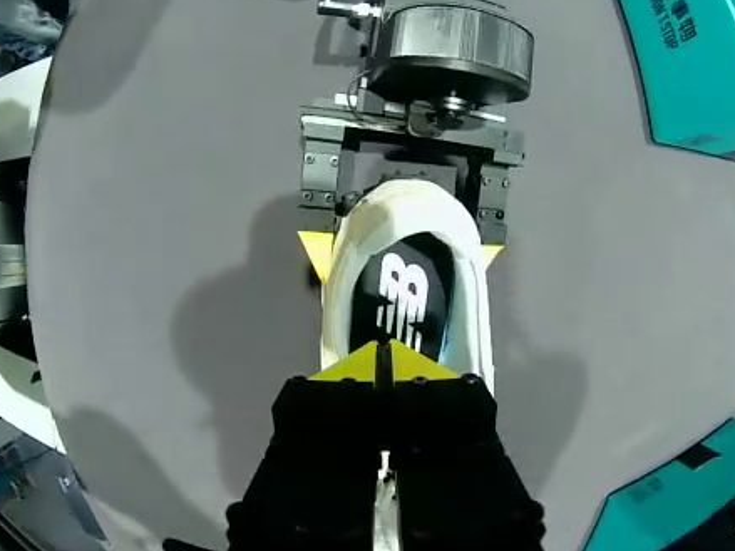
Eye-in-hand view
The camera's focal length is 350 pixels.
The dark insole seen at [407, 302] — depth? 20.8 centimetres from the camera.
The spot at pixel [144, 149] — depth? 22.7 centimetres from the camera.
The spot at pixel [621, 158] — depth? 24.7 centimetres from the camera.
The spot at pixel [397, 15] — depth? 11.3 centimetres from the camera.
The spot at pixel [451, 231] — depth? 13.6 centimetres from the camera.
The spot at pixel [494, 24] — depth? 10.2 centimetres from the camera.
